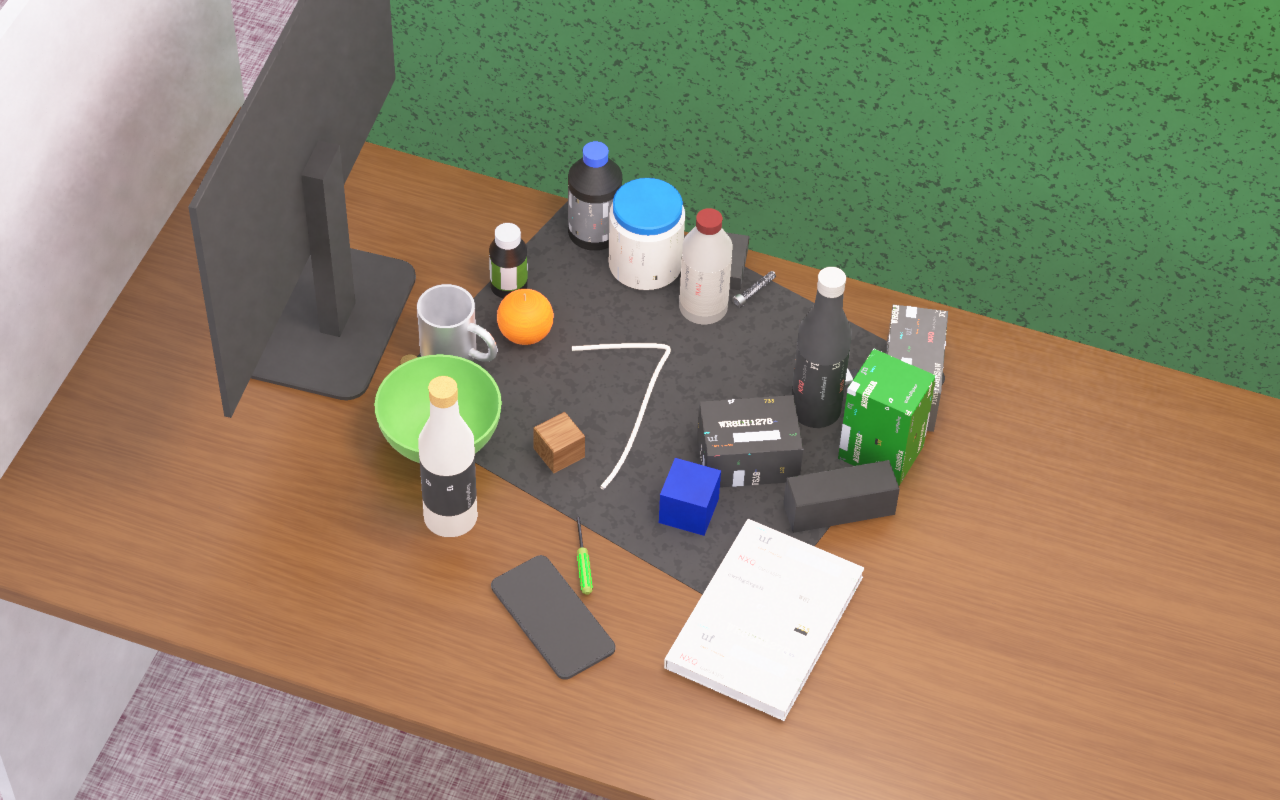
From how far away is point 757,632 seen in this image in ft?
8.98

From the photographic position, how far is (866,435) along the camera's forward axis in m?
2.85

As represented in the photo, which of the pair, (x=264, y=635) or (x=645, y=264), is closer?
(x=264, y=635)

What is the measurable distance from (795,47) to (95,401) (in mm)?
971

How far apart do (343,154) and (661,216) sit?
377 mm

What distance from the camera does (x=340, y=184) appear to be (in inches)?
112.12

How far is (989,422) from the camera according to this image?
2.95 m

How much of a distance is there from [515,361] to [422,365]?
0.13 m

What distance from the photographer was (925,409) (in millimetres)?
2839

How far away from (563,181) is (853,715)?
1105mm

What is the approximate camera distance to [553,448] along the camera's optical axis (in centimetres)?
285.3

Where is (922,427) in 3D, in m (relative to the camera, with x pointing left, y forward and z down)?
(-0.319, 2.866, 0.031)

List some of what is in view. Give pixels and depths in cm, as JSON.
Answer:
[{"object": "bottle", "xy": [507, 261], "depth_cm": 299.1}, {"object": "block", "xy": [841, 496], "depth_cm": 281.0}]

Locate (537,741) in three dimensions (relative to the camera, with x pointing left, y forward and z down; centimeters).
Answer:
(10.8, 266.9, 35.9)

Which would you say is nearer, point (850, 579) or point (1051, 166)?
point (850, 579)

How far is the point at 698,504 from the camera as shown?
9.172 ft

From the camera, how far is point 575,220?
3.07 metres

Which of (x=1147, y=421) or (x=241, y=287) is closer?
(x=241, y=287)
